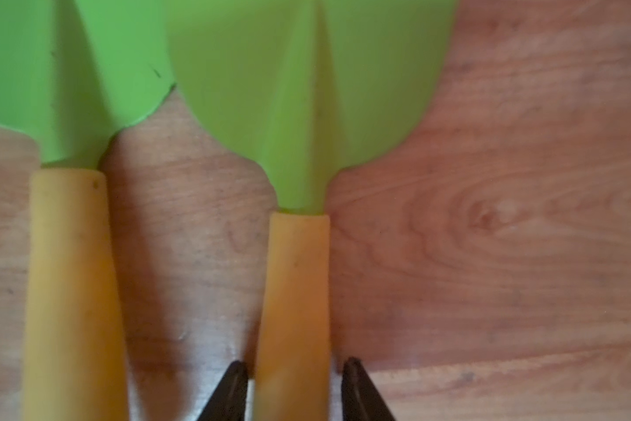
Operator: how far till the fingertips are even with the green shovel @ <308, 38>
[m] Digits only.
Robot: 0.029
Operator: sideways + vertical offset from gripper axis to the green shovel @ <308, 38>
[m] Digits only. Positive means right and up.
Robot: [0.003, 0.091]
